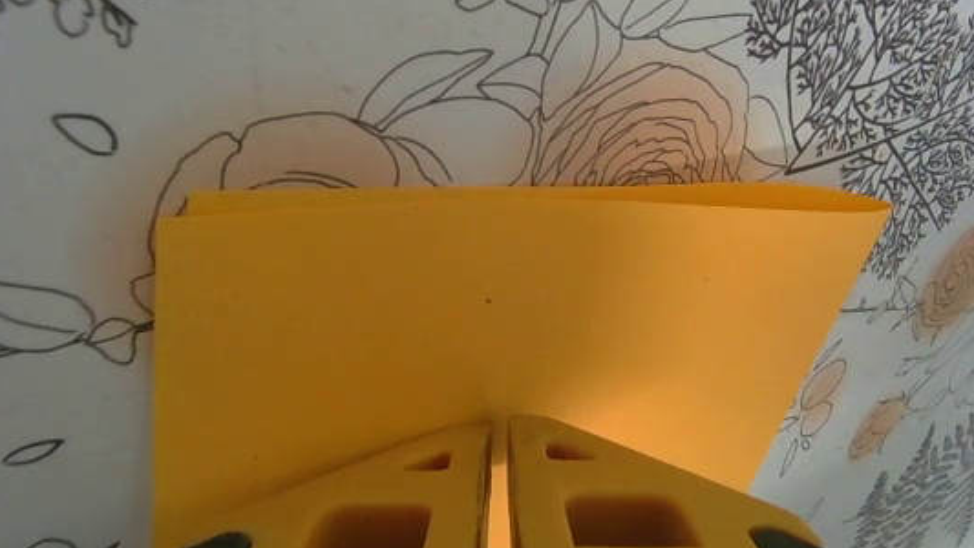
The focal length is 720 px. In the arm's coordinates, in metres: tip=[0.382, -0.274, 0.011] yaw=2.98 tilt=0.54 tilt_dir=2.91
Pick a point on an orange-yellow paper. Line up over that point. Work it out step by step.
Orange-yellow paper: pixel (338, 324)
Where the gripper would land: (492, 446)
Gap right in the image ≈ -0.018 m
Gap up in the image ≈ 0.029 m
Image right, in the arm's axes = (cos(yaw), sin(yaw)) = (cos(2.98), sin(2.98)) = (-0.987, 0.161)
Image up, in the arm's axes = (-sin(yaw), cos(yaw)) = (-0.161, -0.987)
Move = gap right · image right + gap up · image up = -0.018 · (-0.987, 0.161) + 0.029 · (-0.161, -0.987) = (0.013, -0.032) m
Target = tip + move = (0.382, -0.274) + (0.013, -0.032) = (0.395, -0.306) m
Length of the move = √(0.013² + (-0.032)²) = 0.035 m
Lined up before the move (within 0.02 m)? 0.035 ≥ 0.02, so no
